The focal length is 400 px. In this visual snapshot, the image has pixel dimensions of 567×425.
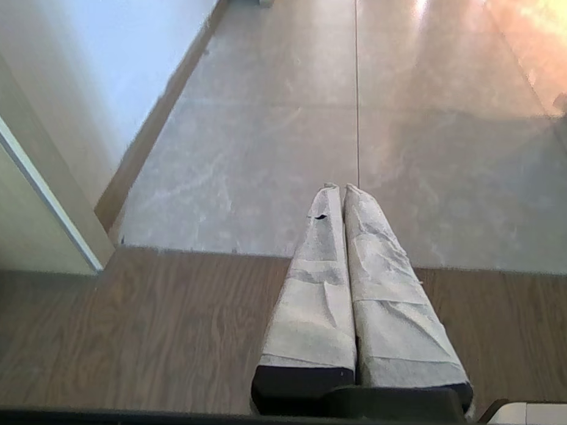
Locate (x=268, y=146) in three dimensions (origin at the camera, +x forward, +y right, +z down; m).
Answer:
(1.181, -0.044, -0.193)

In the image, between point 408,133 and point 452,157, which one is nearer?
point 452,157

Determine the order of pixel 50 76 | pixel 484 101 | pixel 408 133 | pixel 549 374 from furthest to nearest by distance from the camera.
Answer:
pixel 484 101
pixel 408 133
pixel 50 76
pixel 549 374

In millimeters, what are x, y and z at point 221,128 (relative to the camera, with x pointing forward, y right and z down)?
(1250, -191, -260)

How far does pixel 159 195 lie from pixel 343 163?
1.662ft

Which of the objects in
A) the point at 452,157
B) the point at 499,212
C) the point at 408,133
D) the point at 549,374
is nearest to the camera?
the point at 549,374

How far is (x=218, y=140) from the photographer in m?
1.212

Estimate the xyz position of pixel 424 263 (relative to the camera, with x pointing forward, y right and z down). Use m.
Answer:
(0.881, 0.319, 0.116)

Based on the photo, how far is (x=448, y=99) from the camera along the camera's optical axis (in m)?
1.318

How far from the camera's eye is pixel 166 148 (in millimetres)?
1192

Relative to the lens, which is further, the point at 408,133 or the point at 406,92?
the point at 406,92

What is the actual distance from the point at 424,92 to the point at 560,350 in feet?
3.029

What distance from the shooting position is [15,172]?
26.35 inches

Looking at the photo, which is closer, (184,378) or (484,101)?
(184,378)

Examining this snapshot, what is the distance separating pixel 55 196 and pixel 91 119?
0.842 ft

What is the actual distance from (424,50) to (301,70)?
1.697ft

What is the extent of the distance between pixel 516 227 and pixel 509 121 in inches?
18.24

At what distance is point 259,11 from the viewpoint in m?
1.861

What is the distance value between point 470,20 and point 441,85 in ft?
2.050

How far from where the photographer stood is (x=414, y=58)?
59.86 inches

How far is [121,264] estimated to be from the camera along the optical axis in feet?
2.978

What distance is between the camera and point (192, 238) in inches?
37.53

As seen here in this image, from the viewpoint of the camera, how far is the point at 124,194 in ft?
3.413
